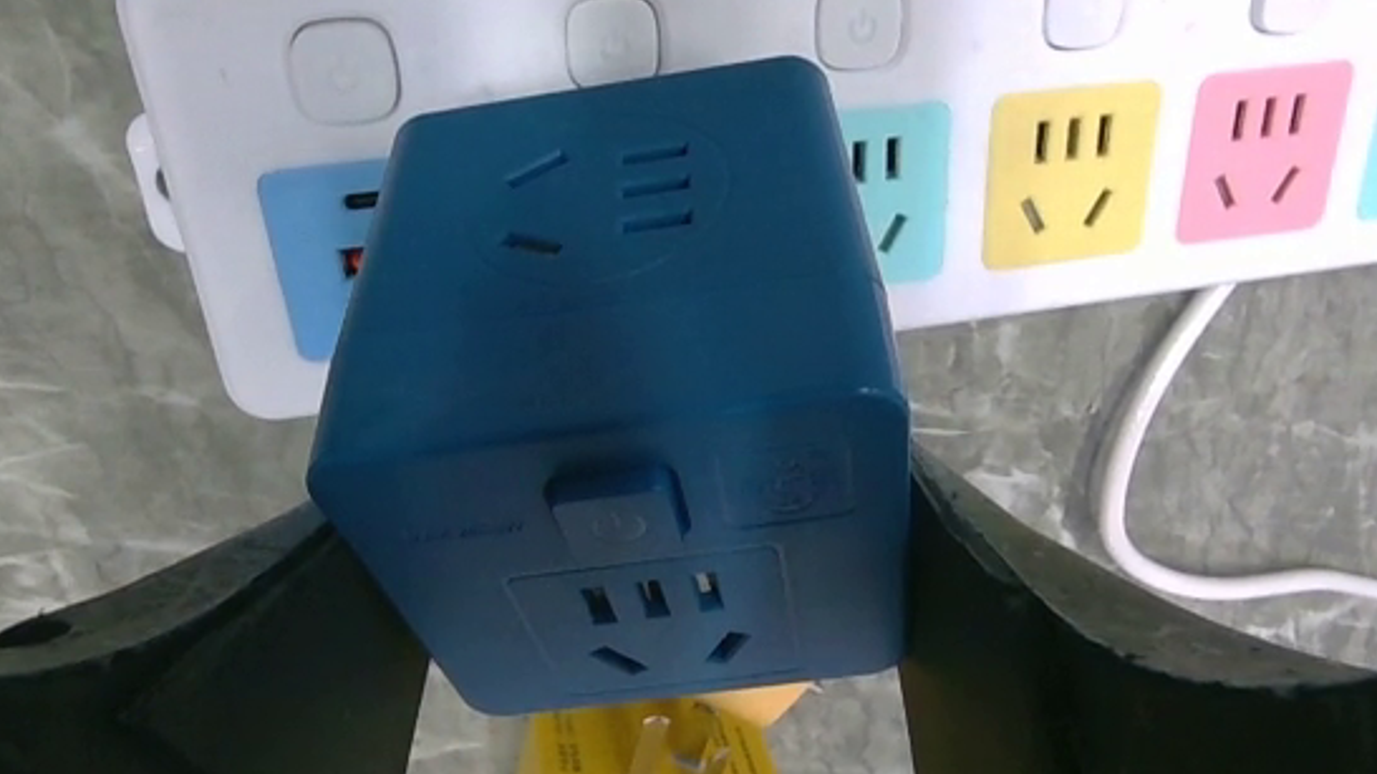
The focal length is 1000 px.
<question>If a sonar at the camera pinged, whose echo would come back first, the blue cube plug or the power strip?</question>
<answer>the blue cube plug</answer>
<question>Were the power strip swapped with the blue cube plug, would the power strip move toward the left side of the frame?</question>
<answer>yes</answer>
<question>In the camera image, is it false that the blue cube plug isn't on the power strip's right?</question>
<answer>no</answer>
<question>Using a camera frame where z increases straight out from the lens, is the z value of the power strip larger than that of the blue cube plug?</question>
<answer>yes</answer>
